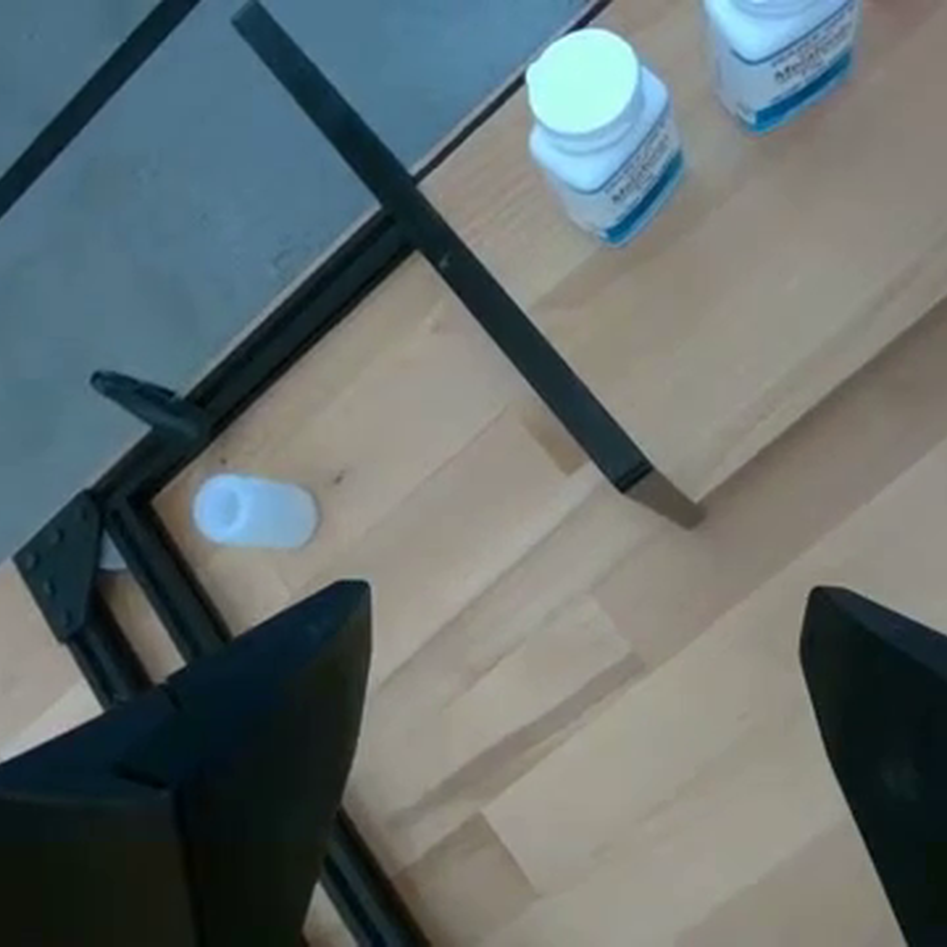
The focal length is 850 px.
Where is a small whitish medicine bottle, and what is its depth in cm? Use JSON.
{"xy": [601, 140], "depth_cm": 29.7}
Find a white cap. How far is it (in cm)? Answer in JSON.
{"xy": [585, 74], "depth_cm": 29.1}
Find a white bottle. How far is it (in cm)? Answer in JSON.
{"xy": [782, 40], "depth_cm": 29.9}
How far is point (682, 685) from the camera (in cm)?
38.3
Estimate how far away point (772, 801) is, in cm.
36.6
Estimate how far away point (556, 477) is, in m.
0.412
